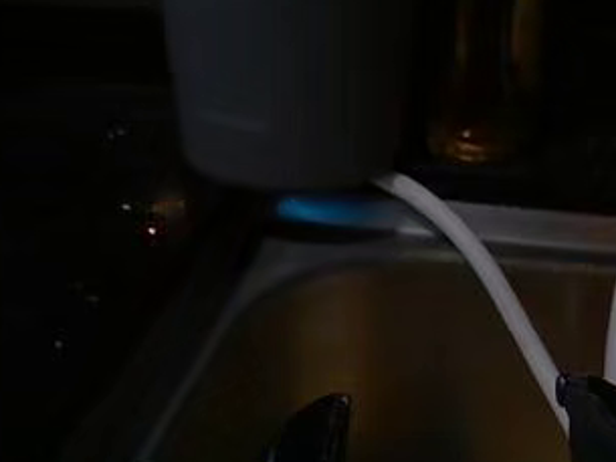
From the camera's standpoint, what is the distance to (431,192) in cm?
39.4

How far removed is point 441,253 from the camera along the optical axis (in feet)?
1.303

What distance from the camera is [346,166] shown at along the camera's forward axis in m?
0.384

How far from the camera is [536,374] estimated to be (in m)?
0.370

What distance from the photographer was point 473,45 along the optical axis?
0.392m

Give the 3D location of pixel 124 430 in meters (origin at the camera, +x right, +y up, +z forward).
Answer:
(-0.059, -0.065, 0.267)

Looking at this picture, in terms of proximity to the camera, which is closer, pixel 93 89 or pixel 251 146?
pixel 251 146

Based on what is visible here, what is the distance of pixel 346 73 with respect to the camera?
363 mm

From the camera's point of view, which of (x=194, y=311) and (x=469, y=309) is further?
(x=469, y=309)

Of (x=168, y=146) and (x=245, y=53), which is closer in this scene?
(x=245, y=53)

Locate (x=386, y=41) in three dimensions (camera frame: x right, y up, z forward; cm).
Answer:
(3.6, 8.5, 36.7)

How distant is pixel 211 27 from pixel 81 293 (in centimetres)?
13.3

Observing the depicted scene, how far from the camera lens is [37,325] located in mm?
274

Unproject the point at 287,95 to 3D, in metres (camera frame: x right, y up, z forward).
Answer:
(-0.008, 0.059, 0.363)

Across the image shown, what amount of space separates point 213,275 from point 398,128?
11.9 cm

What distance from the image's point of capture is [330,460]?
0.286ft

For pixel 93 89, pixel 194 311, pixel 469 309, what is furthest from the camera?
pixel 93 89

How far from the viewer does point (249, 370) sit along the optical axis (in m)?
0.358

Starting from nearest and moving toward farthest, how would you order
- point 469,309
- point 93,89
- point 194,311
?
point 194,311 → point 469,309 → point 93,89

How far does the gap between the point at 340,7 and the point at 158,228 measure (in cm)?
12.0

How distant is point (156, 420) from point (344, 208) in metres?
0.161

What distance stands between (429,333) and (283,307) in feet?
0.254

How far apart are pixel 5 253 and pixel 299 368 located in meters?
0.139
